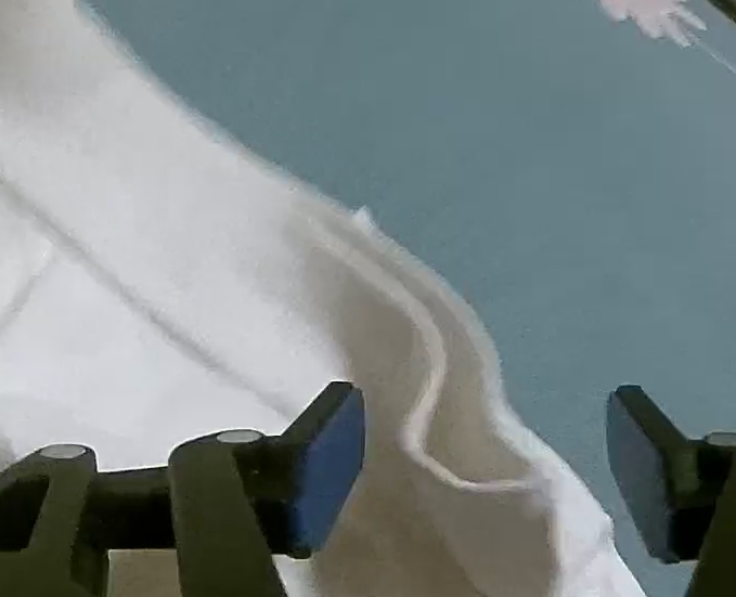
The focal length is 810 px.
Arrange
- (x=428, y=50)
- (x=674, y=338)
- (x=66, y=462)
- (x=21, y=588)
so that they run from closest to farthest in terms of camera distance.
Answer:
(x=21, y=588)
(x=66, y=462)
(x=674, y=338)
(x=428, y=50)

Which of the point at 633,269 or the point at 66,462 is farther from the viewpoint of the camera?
the point at 633,269

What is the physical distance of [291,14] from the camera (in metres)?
0.311

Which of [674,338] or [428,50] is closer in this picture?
[674,338]

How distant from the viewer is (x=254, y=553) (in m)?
0.079

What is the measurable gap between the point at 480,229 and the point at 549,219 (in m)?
0.033

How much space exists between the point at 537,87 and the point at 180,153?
0.195 m

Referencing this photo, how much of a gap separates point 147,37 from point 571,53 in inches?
8.23

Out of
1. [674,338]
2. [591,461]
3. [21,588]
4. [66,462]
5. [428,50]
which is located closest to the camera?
[21,588]

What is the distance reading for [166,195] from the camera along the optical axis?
20.1 cm

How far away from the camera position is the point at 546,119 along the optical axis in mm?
333

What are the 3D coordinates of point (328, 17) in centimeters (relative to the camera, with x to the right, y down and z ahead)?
(-1.8, -11.5, 31.9)

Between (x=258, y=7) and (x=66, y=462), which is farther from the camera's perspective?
(x=258, y=7)

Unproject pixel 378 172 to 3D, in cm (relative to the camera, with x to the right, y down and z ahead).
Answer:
(0.3, -4.3, 27.7)

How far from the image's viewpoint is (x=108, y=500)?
0.307ft

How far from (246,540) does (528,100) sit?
0.290 m

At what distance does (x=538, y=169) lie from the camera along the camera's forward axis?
0.311 m

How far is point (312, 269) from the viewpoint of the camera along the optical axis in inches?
7.28

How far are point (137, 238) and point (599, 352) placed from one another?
0.515 ft

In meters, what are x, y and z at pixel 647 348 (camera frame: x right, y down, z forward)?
(0.099, 0.019, 0.276)

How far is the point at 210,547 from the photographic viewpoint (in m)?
0.080

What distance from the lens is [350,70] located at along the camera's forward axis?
303mm

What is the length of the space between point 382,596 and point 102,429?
6.6 centimetres
